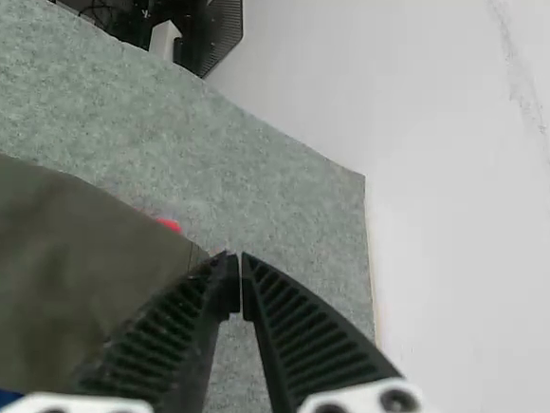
Would the spot at x=493, y=384 be more than 80 cm from the camera in this shot?
1. Yes
2. No
2. No
Depth reading at the spot at x=504, y=186?
1. 46 cm
2. 32 cm
1. 46 cm
How much farther than the spot at x=233, y=122 is the spot at x=214, y=43 from the camera?
1. 108 cm
2. 75 cm
2. 75 cm
How far apart, point to point, are the spot at x=62, y=337 and the spot at x=263, y=74?
1. 44 cm
2. 13 cm
3. 24 cm
4. 81 cm
4. 81 cm
How far is the spot at x=62, y=366 from me, looking through this camera?
1. 61 cm
2. 39 cm
3. 25 cm
3. 25 cm
